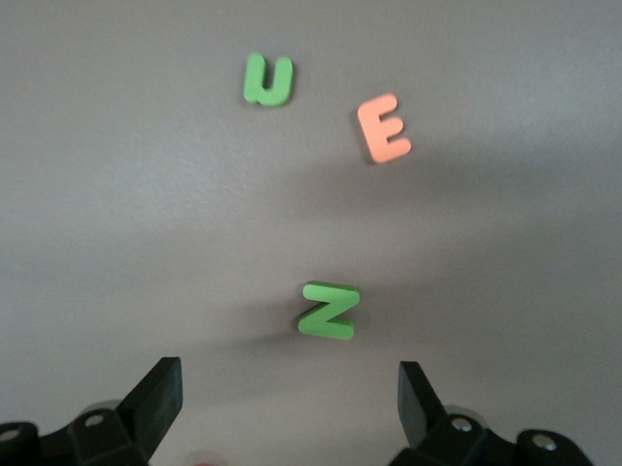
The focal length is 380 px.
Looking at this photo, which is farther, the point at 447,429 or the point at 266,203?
the point at 266,203

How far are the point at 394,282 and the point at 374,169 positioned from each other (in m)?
0.065

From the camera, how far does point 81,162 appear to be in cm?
21.1

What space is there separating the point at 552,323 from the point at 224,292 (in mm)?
192

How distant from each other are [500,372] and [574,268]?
7.4 cm

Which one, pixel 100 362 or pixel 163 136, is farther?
pixel 100 362

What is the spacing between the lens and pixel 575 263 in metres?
0.212

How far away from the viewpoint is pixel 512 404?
8.94 inches

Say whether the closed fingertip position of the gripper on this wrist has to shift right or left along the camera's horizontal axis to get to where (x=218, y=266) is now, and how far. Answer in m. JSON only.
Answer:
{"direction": "left", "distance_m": 0.045}

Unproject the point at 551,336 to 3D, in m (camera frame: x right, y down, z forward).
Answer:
(0.139, 0.058, 0.219)

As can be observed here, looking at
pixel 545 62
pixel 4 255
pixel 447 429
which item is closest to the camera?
pixel 447 429

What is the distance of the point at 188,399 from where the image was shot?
234mm

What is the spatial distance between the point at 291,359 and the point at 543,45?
221 mm

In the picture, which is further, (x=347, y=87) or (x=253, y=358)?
(x=253, y=358)

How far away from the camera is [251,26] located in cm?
19.7

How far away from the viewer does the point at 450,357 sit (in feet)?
0.733

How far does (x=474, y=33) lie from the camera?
0.635 ft

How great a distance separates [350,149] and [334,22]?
0.065 metres

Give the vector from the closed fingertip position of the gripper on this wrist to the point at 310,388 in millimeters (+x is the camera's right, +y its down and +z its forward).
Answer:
(8, 31, 66)

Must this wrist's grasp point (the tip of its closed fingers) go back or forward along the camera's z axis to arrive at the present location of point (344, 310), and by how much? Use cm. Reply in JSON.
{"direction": "forward", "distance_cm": 5.1}

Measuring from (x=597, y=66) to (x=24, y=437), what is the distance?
28.0 centimetres

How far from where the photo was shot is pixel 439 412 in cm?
11.5

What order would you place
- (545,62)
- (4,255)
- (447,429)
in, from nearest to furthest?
(447,429), (545,62), (4,255)

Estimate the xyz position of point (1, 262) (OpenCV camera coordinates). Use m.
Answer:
(-0.186, 0.015, 0.223)

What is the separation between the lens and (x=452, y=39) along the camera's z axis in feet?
0.638

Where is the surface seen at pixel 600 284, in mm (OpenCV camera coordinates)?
(163, 27, 213)

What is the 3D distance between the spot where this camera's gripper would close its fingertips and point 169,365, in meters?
0.052
